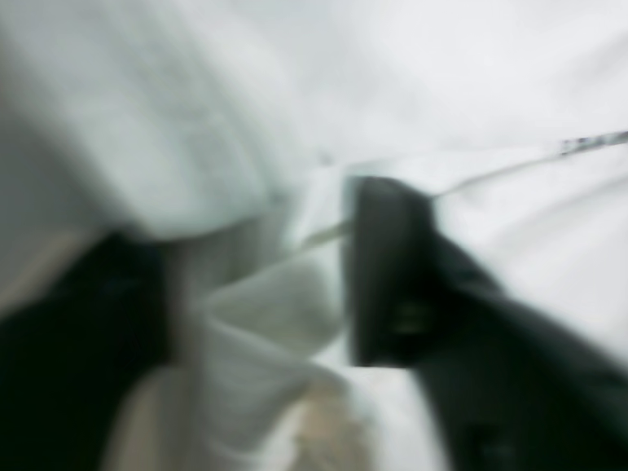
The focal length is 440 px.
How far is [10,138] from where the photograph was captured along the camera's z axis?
88 millimetres

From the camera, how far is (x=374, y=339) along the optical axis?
0.092 metres

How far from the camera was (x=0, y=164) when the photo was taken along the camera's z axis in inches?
3.44

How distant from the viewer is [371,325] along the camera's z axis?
92 millimetres
